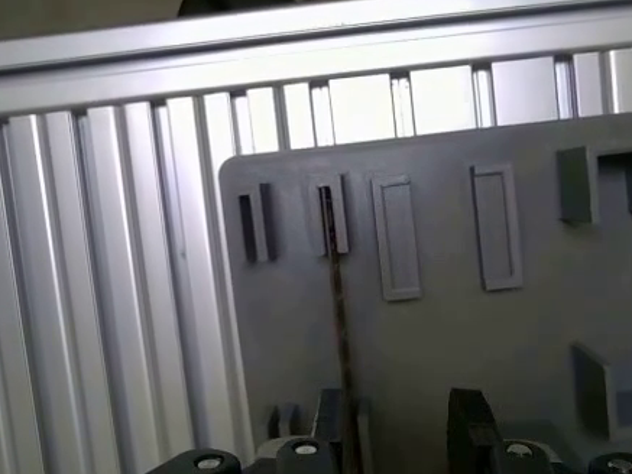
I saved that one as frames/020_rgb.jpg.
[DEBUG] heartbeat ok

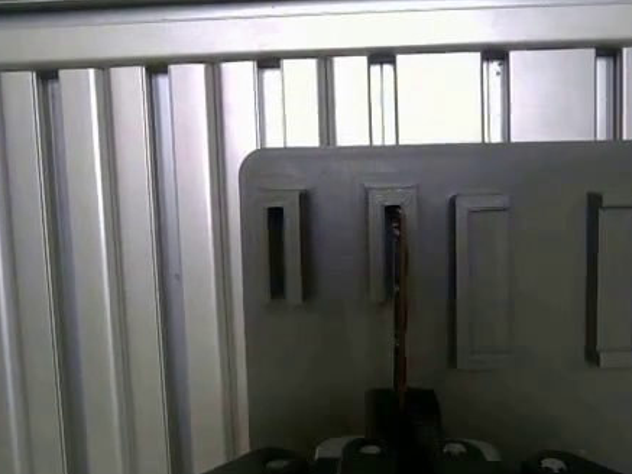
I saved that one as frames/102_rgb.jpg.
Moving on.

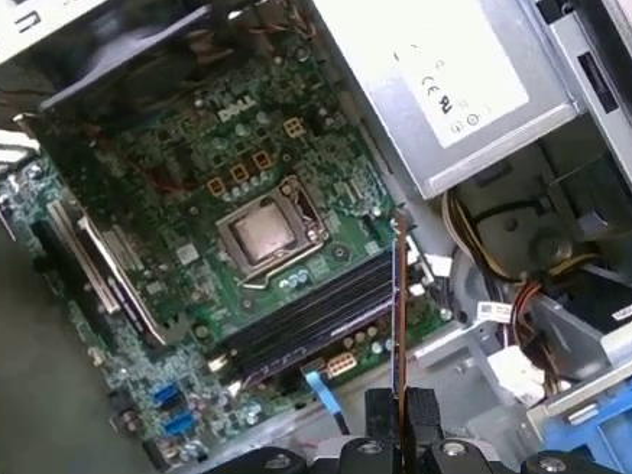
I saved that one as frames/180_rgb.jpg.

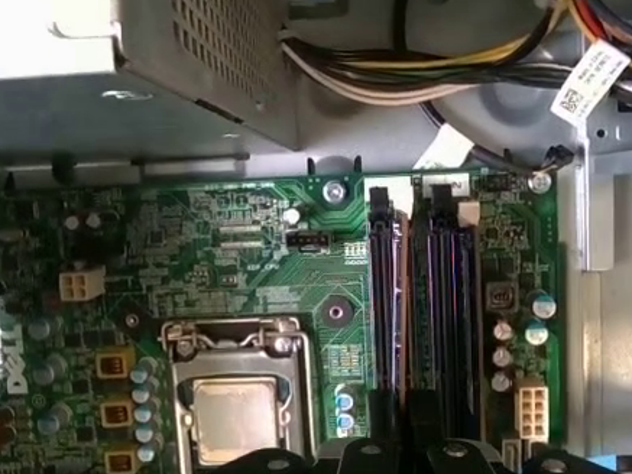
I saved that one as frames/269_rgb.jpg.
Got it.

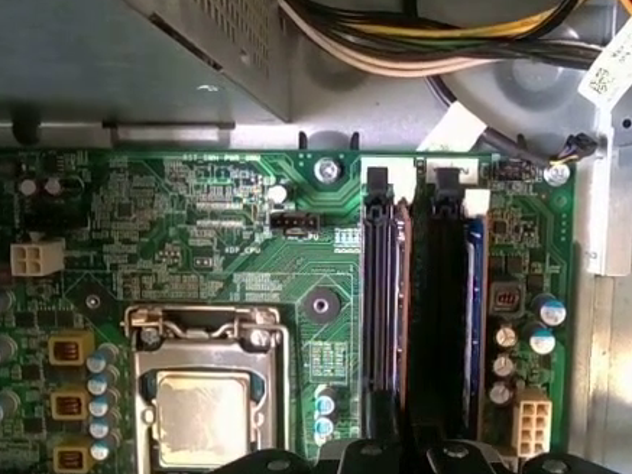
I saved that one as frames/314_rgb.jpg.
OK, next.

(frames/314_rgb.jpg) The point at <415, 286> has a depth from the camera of 15.8 cm.
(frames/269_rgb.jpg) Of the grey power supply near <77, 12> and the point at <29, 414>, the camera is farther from the point at <29, 414>.
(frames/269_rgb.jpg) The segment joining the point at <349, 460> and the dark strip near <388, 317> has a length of 8.8 cm.
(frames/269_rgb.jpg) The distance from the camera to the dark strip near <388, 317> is 19.9 cm.
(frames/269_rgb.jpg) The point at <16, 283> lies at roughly 21.7 cm from the camera.
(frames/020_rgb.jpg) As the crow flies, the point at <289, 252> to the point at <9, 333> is 15.2 cm.
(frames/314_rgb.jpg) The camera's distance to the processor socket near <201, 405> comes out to 18.7 cm.
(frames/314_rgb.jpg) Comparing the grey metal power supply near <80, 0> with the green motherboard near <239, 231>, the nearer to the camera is the grey metal power supply.
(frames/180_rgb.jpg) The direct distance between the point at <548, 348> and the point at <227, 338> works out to 22.4 cm.
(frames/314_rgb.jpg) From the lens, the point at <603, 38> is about 17.6 cm away.
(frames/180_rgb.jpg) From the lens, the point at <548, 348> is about 38.8 cm away.
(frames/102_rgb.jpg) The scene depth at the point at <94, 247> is 21.4 cm.
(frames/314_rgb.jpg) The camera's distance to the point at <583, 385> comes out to 19.5 cm.
